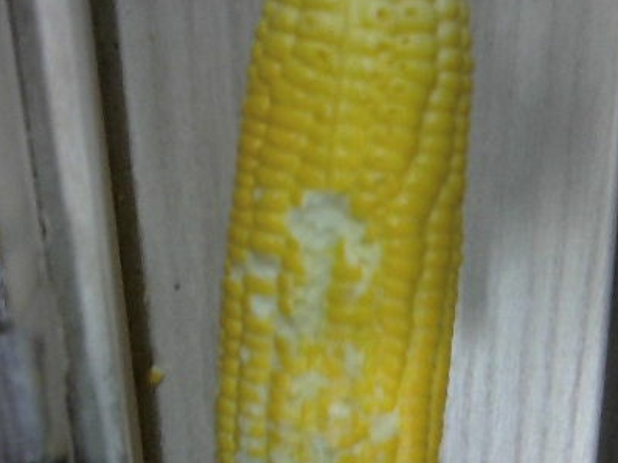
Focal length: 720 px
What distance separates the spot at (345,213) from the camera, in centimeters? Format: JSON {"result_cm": 13.1}
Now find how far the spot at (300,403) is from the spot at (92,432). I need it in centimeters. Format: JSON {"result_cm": 4.0}
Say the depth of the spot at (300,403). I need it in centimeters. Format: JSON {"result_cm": 13.7}
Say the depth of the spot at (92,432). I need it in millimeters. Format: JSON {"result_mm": 135}
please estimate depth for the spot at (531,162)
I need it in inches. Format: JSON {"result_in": 7.2}
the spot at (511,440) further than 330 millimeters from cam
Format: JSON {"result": false}
